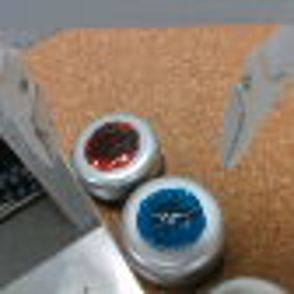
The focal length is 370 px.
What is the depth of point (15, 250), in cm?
133.7
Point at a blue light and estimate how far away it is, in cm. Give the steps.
Pixel: (166, 218)
Opposite edges: (138, 218), (204, 218)
Apparent span = 204 - 138 = 66 px
Physical span ≈ 4.1 cm
Distance = focal length × physical span / apparent span = 370 × 4.1 / 66 = 23.0 cm
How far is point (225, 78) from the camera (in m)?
0.345
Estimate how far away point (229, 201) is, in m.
0.277
